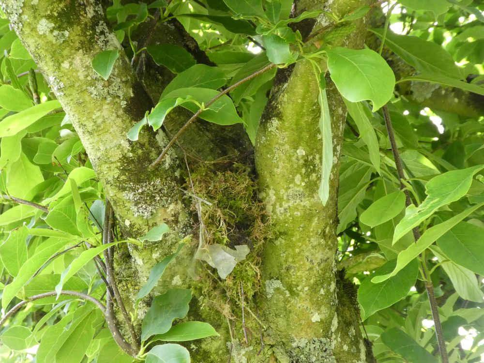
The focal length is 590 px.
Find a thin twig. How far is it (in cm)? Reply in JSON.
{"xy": [111, 276], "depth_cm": 69.9}
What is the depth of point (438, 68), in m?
0.80
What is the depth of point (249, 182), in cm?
72.8
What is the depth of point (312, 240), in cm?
70.8
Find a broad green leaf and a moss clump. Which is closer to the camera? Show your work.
Broad green leaf: at (325, 145), depth ~ 60.4 cm
Moss clump: at (230, 231), depth ~ 70.3 cm
Compare the depths: 60.4 < 70.3
Answer: broad green leaf
